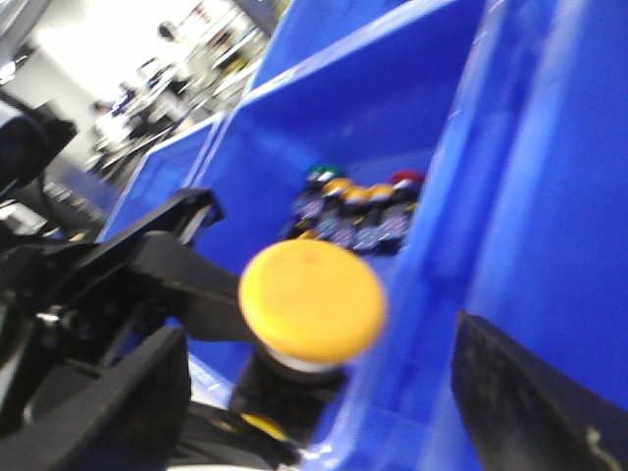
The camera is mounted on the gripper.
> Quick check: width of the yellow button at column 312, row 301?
Around 1.5 inches across.
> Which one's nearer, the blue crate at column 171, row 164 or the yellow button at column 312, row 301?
That's the yellow button.
